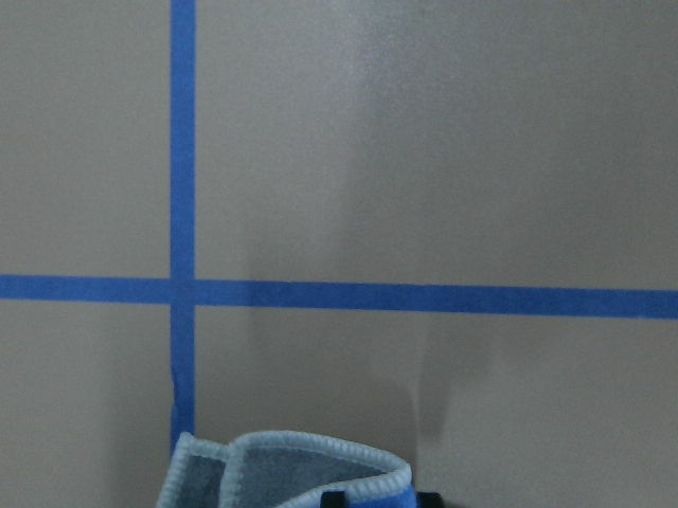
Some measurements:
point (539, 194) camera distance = 17 centimetres
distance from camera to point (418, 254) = 18 centimetres
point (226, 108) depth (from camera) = 19 centimetres
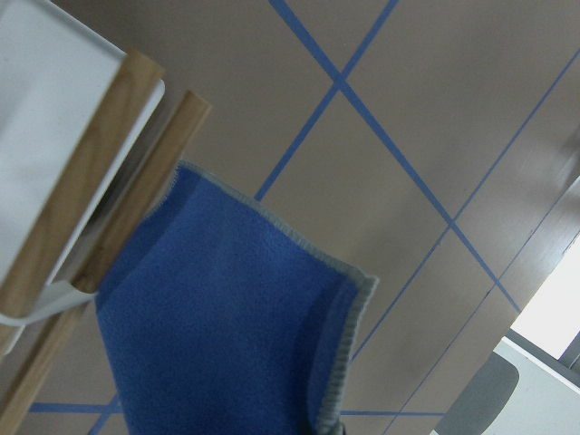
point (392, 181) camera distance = 54 centimetres
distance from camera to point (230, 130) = 36 centimetres
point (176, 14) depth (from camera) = 29 centimetres
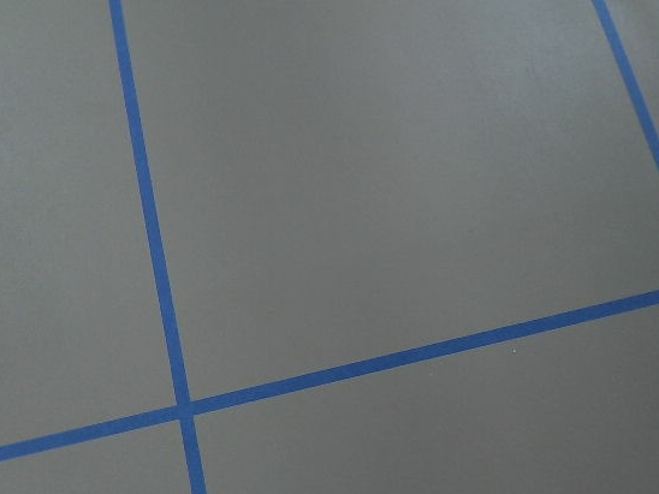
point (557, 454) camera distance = 40 centimetres
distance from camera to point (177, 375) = 41 centimetres
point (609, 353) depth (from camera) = 42 centimetres
